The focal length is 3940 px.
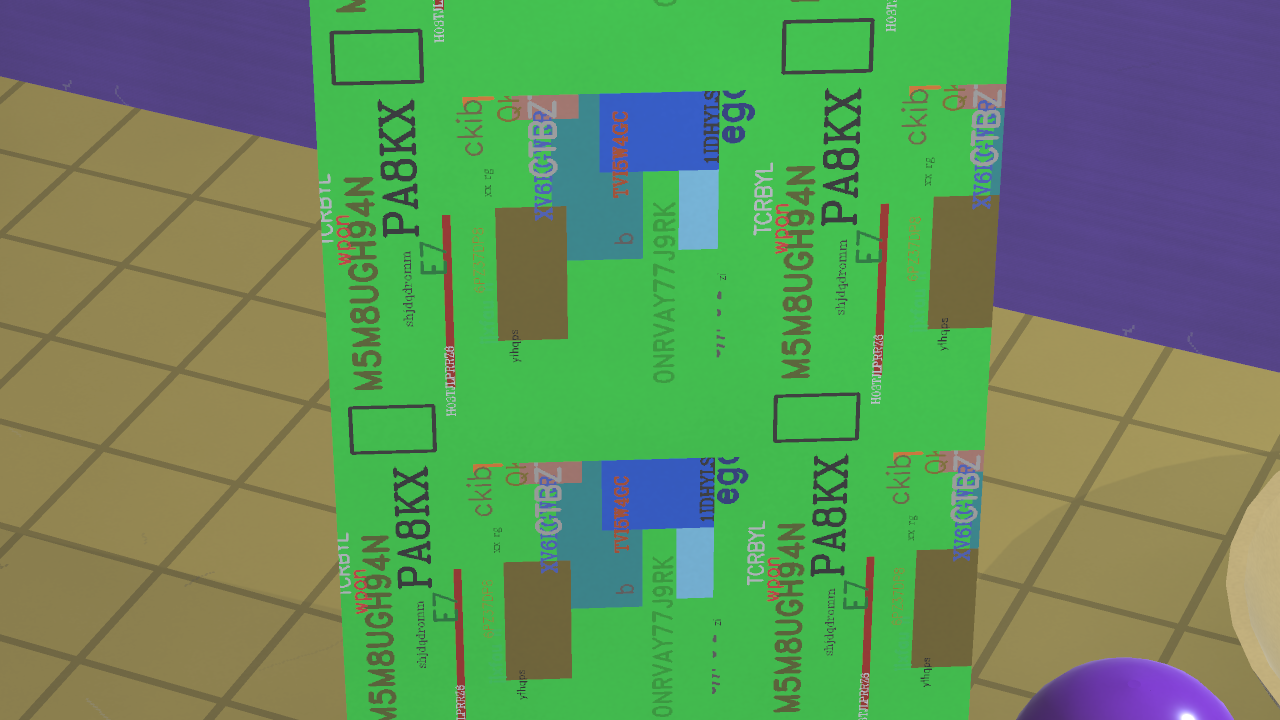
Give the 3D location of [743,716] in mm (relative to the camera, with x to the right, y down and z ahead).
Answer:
(15, 53, 582)

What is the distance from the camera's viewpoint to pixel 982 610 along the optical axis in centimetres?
69.3

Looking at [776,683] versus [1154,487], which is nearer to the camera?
[776,683]

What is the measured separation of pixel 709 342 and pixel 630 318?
12 millimetres

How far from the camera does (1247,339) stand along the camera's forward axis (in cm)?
115.5

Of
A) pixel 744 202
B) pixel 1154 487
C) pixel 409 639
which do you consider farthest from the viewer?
pixel 1154 487

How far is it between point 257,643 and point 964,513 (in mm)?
169

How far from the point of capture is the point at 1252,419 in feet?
2.438

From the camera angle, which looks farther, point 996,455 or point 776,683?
point 996,455

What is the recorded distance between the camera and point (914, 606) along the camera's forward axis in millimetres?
572

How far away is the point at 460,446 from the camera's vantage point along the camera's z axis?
1.812 feet

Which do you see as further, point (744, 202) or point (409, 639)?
point (409, 639)

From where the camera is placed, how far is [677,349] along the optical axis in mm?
545

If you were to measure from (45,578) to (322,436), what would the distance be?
2.53 inches

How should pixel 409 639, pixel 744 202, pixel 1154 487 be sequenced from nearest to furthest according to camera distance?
pixel 744 202, pixel 409 639, pixel 1154 487

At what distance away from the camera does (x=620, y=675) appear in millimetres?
576

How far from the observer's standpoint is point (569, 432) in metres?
0.552

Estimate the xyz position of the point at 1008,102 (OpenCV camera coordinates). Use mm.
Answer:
(107, -75, 1147)

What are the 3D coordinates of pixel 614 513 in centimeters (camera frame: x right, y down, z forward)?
(-0.4, 2.2, 56.0)

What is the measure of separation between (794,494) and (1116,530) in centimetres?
16.7

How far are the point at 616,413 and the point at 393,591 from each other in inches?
1.73

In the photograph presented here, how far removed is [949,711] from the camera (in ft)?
1.913

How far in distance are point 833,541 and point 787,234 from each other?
0.053 metres
